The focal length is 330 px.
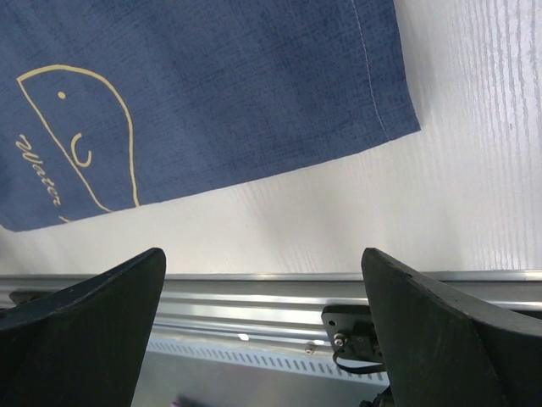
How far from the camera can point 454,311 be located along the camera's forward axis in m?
0.08

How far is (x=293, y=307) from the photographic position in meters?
0.35

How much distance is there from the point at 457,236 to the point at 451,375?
0.18 metres

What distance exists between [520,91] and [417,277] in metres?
0.14

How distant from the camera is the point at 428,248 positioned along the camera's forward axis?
25.2 cm

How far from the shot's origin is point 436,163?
8.46 inches

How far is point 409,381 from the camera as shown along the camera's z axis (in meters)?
0.10

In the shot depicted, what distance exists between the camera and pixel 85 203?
0.37 m

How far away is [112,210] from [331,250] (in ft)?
0.79

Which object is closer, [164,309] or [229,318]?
[229,318]

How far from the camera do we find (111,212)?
1.202ft

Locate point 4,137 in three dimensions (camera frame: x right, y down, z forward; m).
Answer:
(-0.295, -0.076, 0.363)

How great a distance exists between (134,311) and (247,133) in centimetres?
16.7

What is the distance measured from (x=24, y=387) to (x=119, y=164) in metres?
0.28

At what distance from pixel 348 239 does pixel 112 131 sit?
0.23 meters

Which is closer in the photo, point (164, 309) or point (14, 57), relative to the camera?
point (14, 57)

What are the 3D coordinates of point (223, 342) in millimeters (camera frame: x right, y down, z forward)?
(-60, 175, 426)

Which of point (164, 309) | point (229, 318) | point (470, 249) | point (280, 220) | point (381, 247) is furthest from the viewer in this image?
point (164, 309)

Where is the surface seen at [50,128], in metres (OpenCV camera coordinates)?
(-0.220, -0.078, 0.328)

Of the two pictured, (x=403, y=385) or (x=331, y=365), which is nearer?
(x=403, y=385)

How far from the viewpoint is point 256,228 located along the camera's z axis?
30.4 cm

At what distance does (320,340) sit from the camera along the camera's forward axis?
354mm

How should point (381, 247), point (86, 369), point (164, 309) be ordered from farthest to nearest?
point (164, 309) > point (381, 247) > point (86, 369)
